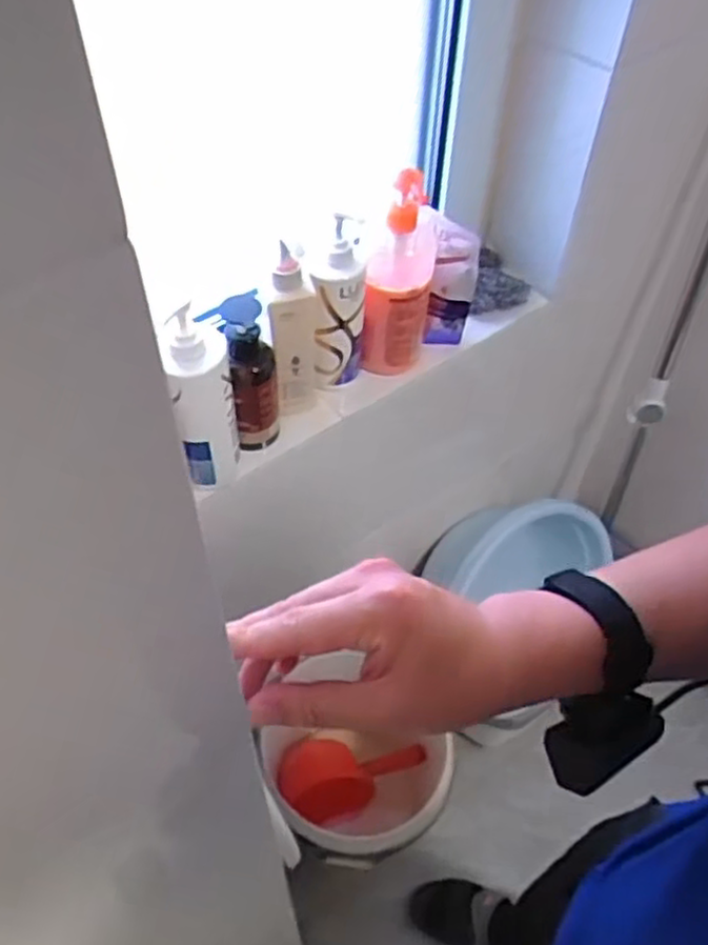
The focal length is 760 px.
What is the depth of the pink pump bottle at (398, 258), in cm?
86.9
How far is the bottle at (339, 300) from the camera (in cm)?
86.3
